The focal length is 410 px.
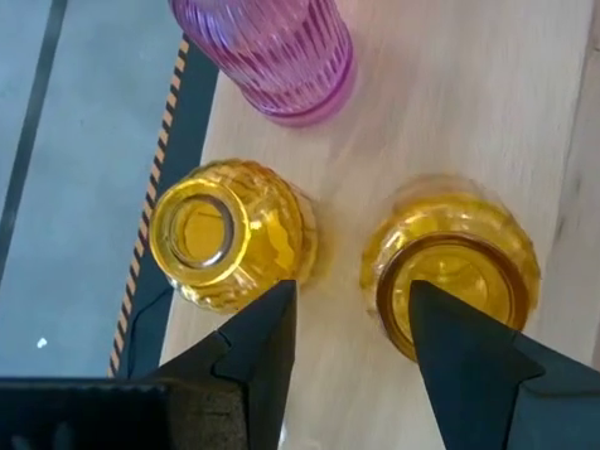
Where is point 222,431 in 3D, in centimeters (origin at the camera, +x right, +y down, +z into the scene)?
(-0.9, 2.4, 4.8)

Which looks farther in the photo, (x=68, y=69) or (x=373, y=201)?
(x=68, y=69)

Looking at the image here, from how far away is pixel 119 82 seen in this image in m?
1.481

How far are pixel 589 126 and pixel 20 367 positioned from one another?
180.9 cm

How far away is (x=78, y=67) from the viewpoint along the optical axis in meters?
1.541

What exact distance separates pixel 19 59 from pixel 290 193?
1933 mm

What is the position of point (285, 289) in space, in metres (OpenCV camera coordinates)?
(-0.003, 0.015, 0.098)

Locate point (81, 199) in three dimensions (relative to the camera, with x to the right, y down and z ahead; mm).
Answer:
(-774, -89, 1484)

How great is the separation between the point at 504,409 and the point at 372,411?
0.527ft

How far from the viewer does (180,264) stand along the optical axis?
0.137m

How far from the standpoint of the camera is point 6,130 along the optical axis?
5.293ft

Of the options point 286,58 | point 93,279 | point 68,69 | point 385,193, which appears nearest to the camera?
point 286,58

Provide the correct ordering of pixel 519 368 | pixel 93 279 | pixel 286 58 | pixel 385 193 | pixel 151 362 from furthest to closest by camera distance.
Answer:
pixel 93 279
pixel 151 362
pixel 385 193
pixel 286 58
pixel 519 368

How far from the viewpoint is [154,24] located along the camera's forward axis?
4.781 ft

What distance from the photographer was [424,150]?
0.689 ft

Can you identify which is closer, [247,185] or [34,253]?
[247,185]

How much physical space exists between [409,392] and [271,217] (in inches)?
4.87

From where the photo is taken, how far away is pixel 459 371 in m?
0.075

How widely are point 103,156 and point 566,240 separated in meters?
1.488

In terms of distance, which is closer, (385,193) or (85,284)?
(385,193)

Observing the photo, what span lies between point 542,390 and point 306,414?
181 mm

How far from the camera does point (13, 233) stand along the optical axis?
5.113 feet

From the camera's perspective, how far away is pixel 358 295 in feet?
0.700
